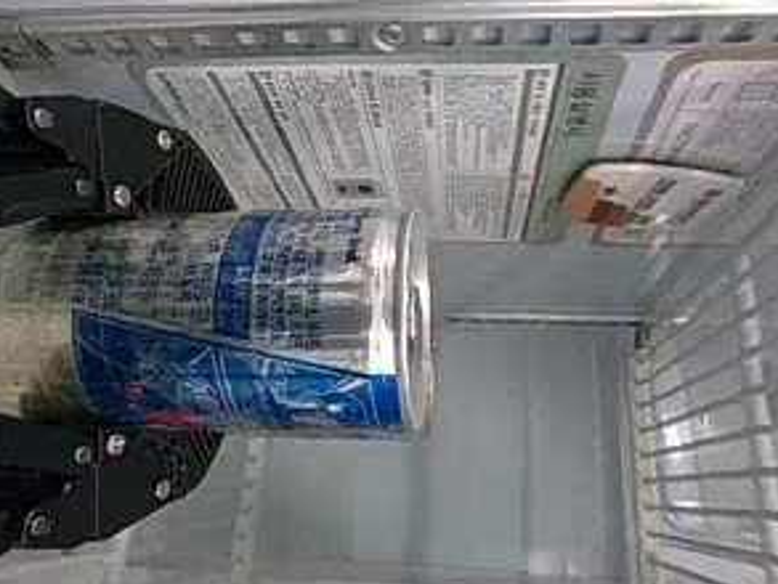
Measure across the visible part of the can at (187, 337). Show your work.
True size ≈ 5.0 cm
Opposite edges: (187, 216), (187, 426)
Size in pixels = 426 - 216 = 210 px
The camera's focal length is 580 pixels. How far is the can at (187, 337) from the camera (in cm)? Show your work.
Depth = focal length × true size / size in pixels = 580 × 5.0 / 210 = 13.8 cm
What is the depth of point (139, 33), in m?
0.174
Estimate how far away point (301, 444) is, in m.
0.442
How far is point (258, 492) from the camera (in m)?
0.427
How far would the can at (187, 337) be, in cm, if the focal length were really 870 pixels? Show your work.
Depth = focal length × true size / size in pixels = 870 × 5.0 / 210 = 20.7 cm
